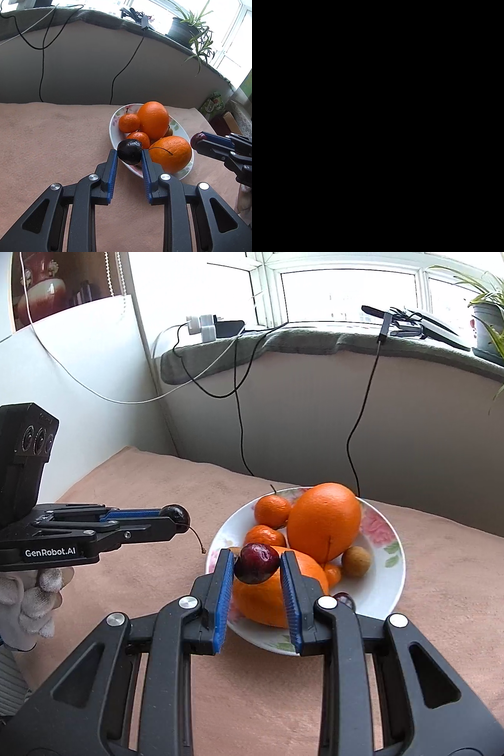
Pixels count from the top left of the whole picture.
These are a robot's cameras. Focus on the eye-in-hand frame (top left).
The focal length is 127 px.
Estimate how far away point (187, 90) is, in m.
0.61
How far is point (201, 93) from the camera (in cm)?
68.2
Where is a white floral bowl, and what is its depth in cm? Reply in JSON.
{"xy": [114, 126], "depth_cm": 21.8}
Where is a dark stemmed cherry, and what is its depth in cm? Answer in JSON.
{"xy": [130, 151], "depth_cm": 11.8}
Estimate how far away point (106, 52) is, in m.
0.33
